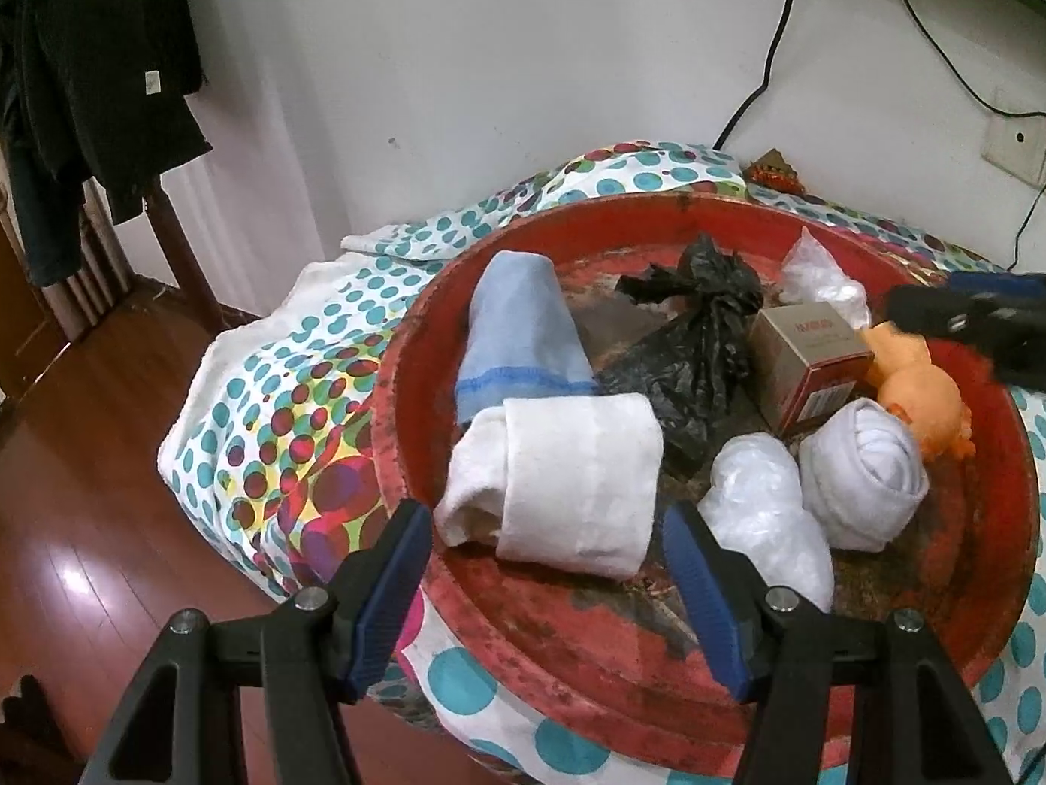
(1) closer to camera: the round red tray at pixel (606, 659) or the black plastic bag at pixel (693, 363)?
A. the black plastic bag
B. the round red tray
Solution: B. the round red tray
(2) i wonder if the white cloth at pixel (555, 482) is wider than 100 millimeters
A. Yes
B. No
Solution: B. No
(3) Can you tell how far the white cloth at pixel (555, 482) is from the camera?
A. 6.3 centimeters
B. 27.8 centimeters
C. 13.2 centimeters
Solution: C. 13.2 centimeters
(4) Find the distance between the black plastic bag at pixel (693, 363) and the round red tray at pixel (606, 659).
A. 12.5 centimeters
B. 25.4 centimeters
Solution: A. 12.5 centimeters
